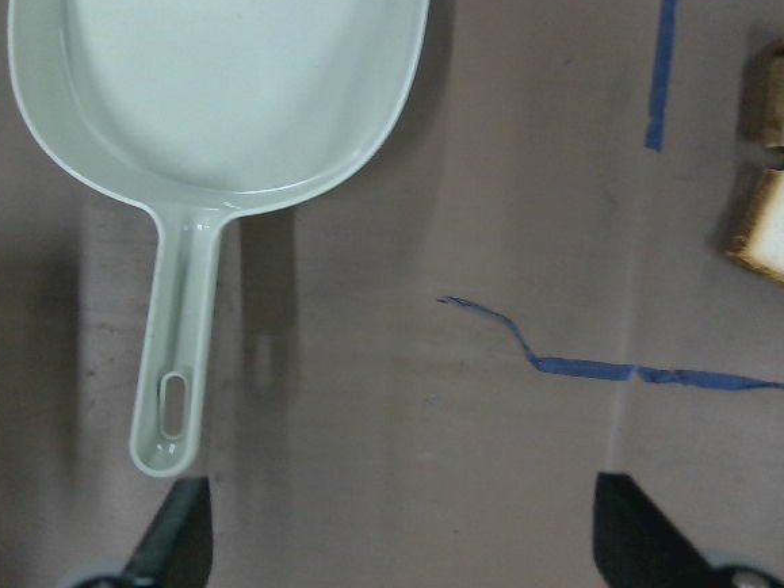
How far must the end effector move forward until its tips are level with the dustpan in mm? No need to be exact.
235 mm
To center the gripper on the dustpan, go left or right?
left
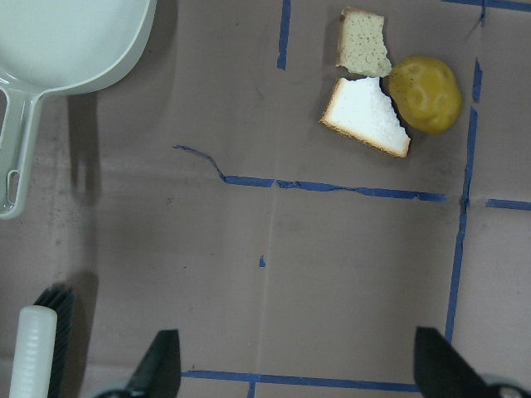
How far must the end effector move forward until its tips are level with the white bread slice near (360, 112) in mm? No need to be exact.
300 mm
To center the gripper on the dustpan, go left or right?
left
